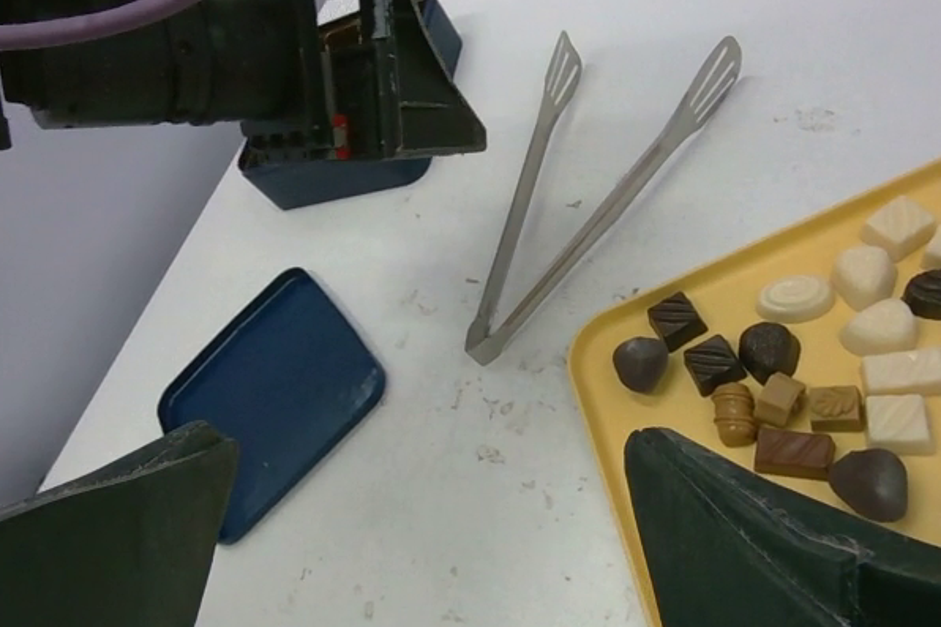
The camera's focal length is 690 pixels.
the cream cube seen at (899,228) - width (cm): 2.9
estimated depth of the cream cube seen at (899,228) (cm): 35.3
